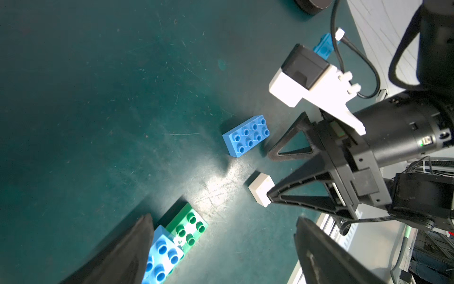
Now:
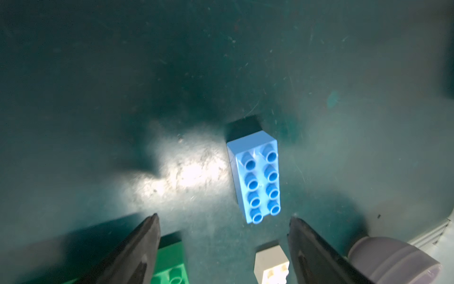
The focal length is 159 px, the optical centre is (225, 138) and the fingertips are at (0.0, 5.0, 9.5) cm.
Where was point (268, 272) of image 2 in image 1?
[258, 189]
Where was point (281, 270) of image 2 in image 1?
[266, 182]
